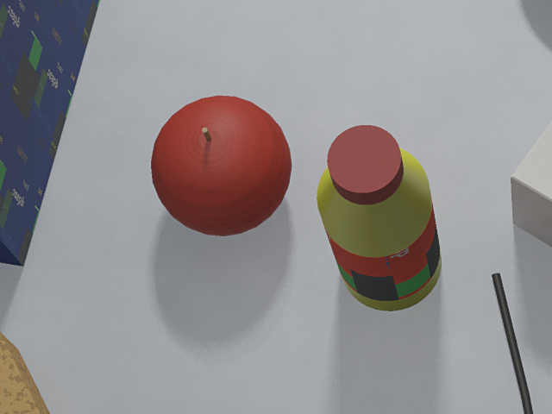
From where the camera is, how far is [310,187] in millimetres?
784

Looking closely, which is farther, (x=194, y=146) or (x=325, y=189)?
(x=194, y=146)

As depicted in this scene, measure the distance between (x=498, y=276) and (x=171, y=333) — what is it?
15.7 centimetres

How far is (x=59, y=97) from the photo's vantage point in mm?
805

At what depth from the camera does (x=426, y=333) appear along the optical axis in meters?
0.748

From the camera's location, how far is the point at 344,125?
2.604 ft

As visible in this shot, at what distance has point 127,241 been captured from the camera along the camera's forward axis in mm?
788

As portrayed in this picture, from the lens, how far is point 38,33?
30.14 inches

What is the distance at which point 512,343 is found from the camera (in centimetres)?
73.5

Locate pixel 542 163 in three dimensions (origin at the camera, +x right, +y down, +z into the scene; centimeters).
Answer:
(11.7, -1.9, 70.8)

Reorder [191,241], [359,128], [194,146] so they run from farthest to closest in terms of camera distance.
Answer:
1. [191,241]
2. [194,146]
3. [359,128]

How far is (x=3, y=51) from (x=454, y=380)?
0.832 ft

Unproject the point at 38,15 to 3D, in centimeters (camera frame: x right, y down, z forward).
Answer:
(-11.2, -9.1, 76.2)

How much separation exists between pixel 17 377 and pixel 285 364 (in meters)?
0.124

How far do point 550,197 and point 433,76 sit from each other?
0.392 feet

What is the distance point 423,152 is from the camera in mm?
782

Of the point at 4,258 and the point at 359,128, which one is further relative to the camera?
the point at 4,258
